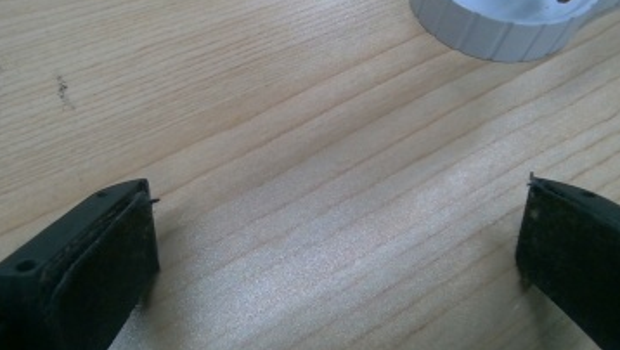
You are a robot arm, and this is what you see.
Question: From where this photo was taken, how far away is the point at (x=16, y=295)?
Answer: Close to 0.051 m.

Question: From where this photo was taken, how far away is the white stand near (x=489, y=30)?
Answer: Close to 0.118 m.

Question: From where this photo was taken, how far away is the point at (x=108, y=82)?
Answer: Close to 0.119 m.

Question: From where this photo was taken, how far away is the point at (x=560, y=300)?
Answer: Close to 0.077 m.

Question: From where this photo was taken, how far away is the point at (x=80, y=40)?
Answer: Close to 0.127 m.

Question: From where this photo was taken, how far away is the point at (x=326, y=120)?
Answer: Close to 0.114 m.

